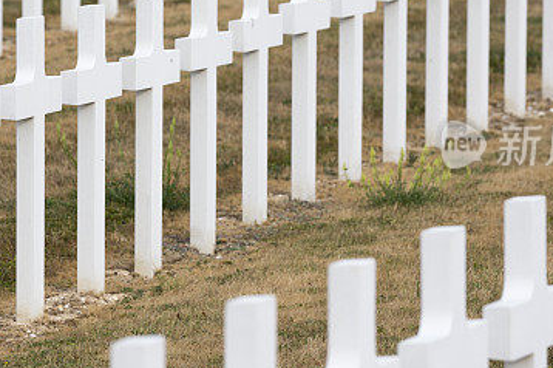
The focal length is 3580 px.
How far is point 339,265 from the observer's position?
662 cm

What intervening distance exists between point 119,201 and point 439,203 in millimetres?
1328

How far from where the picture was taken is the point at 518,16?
677 inches

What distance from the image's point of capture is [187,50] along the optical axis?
536 inches

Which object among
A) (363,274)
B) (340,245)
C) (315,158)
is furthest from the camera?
(315,158)

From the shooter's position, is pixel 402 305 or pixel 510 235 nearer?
pixel 510 235

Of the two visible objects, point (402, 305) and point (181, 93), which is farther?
point (181, 93)

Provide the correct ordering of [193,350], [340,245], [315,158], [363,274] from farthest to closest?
[315,158], [340,245], [193,350], [363,274]

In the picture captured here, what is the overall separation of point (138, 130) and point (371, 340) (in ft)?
20.6

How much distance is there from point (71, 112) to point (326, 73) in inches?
59.7

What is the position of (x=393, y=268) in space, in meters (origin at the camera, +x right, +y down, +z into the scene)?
(0.41, 0.29, 12.51)

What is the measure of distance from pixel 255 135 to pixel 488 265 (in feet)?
6.31

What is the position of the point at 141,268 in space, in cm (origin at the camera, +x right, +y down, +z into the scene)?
(-50, 31, 1326)

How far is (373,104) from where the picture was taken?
56.0 ft

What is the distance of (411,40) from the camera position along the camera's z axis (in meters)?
19.0

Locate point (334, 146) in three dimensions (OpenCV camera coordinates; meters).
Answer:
(0.26, -0.17, 16.23)

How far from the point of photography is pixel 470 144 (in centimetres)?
1619

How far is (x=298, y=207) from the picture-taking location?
14.8m

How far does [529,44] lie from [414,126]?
2647mm

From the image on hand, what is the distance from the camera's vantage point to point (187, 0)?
21.1 metres

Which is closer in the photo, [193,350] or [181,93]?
[193,350]

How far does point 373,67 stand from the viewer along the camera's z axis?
18222 mm

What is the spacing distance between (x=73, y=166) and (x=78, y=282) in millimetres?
2233
